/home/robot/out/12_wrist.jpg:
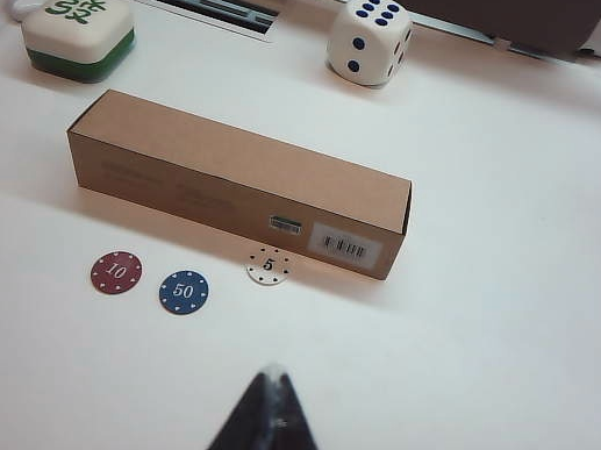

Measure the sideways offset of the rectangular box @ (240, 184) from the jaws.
6.5 cm to the left

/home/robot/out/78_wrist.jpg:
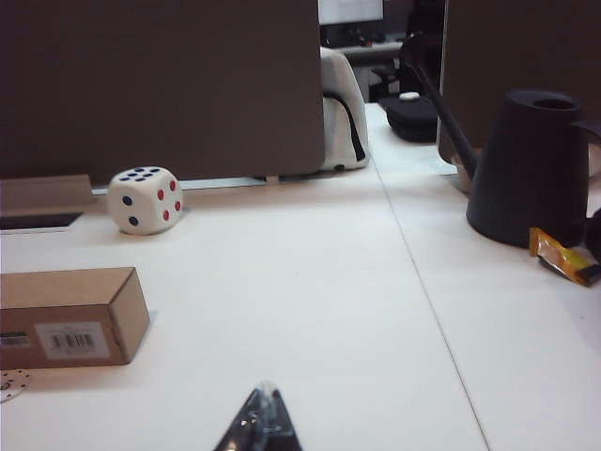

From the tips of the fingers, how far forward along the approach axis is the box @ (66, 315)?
21.3 cm

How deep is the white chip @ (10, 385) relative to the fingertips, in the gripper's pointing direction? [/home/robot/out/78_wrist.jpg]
18.4 cm

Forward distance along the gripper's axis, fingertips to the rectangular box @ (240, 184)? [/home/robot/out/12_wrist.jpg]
30.0 cm

